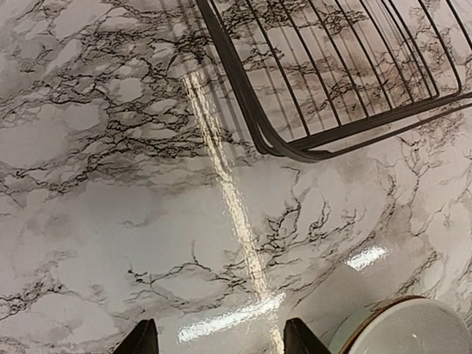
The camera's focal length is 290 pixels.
Would the NumPy slice img[:, img.shape[1] // 2:] include the part of the dish rack at [342, 59]? Yes
Once the photo is flipped left to right, which side of the frame holds the dish rack at [342, 59], right or left? Left
